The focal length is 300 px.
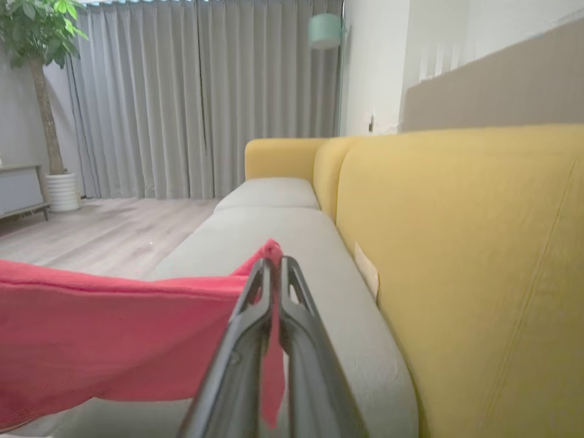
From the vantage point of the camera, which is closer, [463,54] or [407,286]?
[407,286]

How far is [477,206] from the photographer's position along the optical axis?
1.241ft

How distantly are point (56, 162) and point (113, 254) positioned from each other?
70.79 inches

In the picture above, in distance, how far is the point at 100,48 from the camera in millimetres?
3222

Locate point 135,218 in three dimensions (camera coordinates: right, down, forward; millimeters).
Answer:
(-1422, -10, 2632)

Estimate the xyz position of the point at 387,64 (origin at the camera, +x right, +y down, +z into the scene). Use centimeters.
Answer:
(52.1, -85.2, 174.6)

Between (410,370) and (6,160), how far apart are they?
11.320ft

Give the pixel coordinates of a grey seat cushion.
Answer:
(260, 237)

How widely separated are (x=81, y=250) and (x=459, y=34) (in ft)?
7.794

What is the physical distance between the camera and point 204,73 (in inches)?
129.89

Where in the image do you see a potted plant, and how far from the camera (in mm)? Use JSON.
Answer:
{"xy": [34, 36], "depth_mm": 2439}

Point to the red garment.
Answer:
[34,340]

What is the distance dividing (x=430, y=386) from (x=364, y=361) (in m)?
0.099

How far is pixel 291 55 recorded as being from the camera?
3.286 m

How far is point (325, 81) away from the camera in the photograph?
3357 millimetres

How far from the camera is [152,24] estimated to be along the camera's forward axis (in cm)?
318.1

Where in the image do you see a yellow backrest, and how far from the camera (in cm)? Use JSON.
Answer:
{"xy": [490, 255], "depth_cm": 34.4}

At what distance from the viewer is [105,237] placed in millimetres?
2087

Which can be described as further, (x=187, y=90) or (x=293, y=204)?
(x=187, y=90)

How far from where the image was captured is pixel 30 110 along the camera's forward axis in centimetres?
270.9

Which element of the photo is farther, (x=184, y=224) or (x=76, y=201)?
(x=76, y=201)
